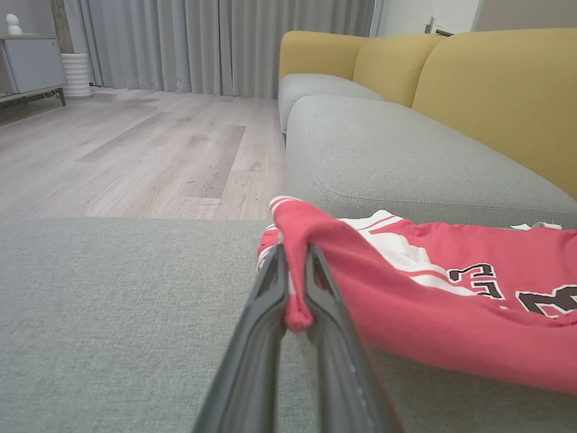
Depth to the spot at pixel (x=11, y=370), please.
I'd say 154 millimeters.

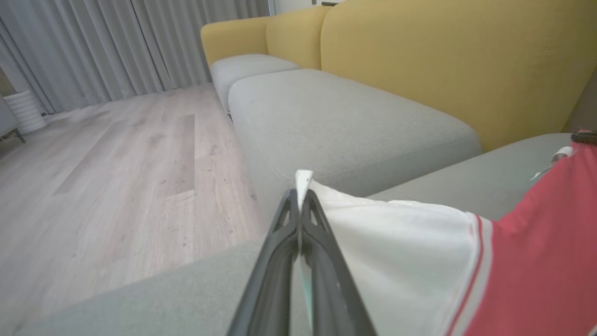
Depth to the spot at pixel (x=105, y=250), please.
I'd say 776 millimeters.

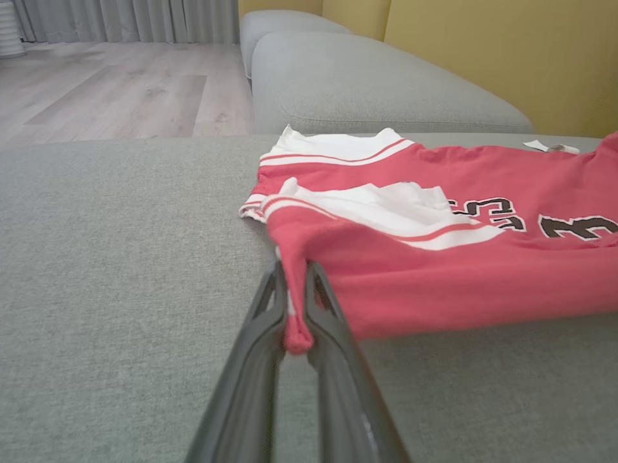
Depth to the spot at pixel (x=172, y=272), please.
I'd say 183 millimeters.

